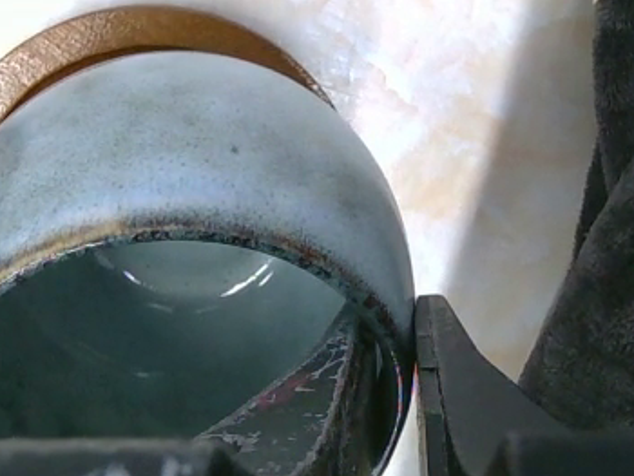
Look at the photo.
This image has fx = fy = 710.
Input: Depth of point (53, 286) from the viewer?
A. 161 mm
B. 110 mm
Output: A. 161 mm
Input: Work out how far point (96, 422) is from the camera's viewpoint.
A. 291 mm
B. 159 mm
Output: B. 159 mm
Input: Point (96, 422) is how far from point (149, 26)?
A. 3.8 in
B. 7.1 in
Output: A. 3.8 in
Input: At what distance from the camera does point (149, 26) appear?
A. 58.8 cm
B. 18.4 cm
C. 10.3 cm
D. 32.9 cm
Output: B. 18.4 cm
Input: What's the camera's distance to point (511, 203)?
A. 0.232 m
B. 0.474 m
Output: A. 0.232 m
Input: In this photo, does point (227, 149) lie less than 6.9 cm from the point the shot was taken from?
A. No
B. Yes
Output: A. No
